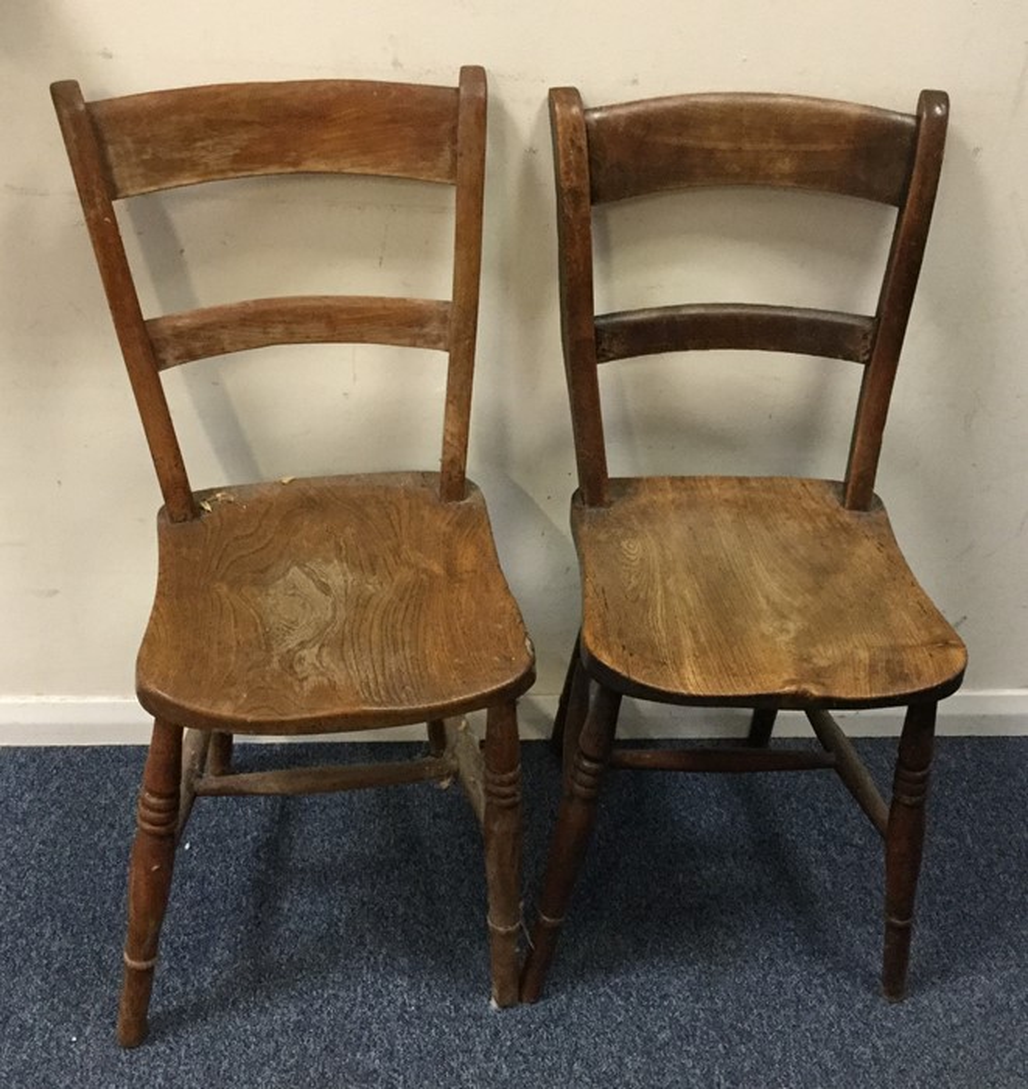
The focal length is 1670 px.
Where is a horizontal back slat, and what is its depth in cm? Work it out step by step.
Location: (277, 133)
Endpoints: (100, 139), (454, 126)
Size in pixels = √((454 - 100)² + (139 - 126)²) = 354 px
Real size ≈ 32.8 cm
Depth = focal length × real size / size in pixels = 1670 × 32.8 / 354 = 154.7 cm
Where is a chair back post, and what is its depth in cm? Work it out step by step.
Location: (123, 297)
Endpoints: (64, 83), (182, 518)
Size in pixels = √((182 - 64)² + (518 - 83)²) = 451 px
Real size ≈ 42.0 cm
Depth = focal length × real size / size in pixels = 1670 × 42.0 / 451 = 155.5 cm
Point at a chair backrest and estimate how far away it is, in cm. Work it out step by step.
Location: (282, 148)
Endpoints: (83, 207), (481, 238)
Size in pixels = √((481 - 83)² + (238 - 207)²) = 399 px
Real size ≈ 37.1 cm
Depth = focal length × real size / size in pixels = 1670 × 37.1 / 399 = 155.3 cm
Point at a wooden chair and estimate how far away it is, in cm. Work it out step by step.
Location: (325, 542)
Endpoints: (271, 83), (496, 1001)
Size in pixels = √((496 - 271)² + (1001 - 83)²) = 945 px
Real size ≈ 88.1 cm
Depth = focal length × real size / size in pixels = 1670 × 88.1 / 945 = 155.7 cm
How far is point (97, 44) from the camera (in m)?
1.551
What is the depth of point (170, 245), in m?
1.649
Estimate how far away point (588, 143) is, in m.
1.557
